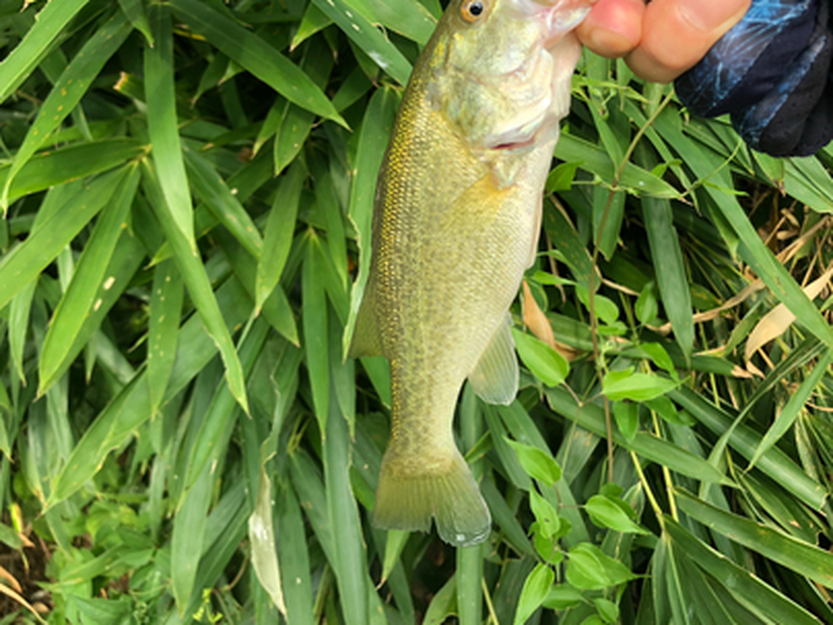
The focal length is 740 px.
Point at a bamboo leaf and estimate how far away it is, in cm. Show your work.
Location: (196, 287)
Endpoints: (145, 161), (246, 409)
Size in pixels = sqrt((246 - 145)**2 + (409 - 161)**2) = 268 px
Physical size ~ 8.5 cm
Depth = focal length * physical size / size in pixels = 740 * 8.5 / 268 = 23.5 cm
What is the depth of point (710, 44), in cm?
16.9
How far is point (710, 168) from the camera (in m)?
0.262
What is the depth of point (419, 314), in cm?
19.5
